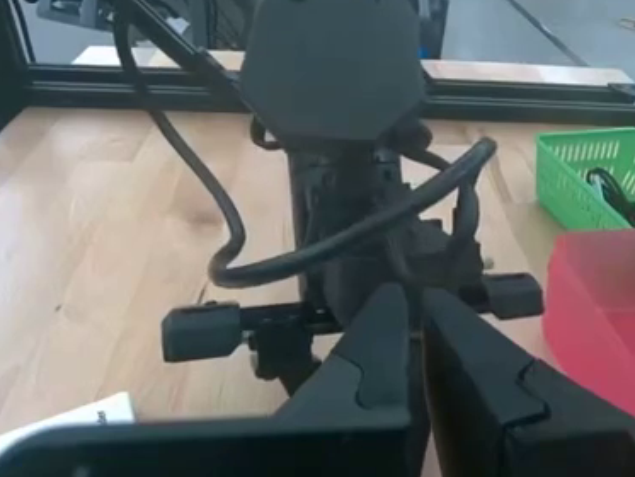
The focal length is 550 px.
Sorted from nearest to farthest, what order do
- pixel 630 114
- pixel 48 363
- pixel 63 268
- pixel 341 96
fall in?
pixel 341 96
pixel 48 363
pixel 63 268
pixel 630 114

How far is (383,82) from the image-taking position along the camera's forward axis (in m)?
0.19

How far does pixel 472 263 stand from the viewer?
0.22m

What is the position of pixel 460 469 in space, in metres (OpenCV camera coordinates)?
(0.020, 0.032, 0.076)

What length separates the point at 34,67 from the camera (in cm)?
60.8

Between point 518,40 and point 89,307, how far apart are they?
10.879 feet

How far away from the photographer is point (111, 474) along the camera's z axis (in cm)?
3.7

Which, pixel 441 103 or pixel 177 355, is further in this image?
pixel 441 103

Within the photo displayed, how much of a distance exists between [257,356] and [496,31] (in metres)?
3.45

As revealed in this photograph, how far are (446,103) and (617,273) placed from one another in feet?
1.03

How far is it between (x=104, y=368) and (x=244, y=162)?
0.24 m

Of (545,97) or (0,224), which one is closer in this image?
(0,224)

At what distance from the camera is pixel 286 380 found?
10.07 inches

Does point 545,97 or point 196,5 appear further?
point 196,5

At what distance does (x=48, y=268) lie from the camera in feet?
1.32

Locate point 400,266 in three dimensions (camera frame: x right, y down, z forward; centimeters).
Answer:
(3.2, 1.0, 20.8)

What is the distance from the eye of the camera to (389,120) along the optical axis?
191 mm

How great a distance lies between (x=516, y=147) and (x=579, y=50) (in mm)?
3172

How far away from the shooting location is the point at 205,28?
183.3cm

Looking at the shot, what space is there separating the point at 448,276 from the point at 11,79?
541mm

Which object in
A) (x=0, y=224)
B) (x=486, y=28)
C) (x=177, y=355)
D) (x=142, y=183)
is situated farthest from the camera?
(x=486, y=28)

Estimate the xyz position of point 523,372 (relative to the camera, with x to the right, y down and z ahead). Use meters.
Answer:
(0.026, 0.017, 0.069)

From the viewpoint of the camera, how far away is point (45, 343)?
0.35 metres
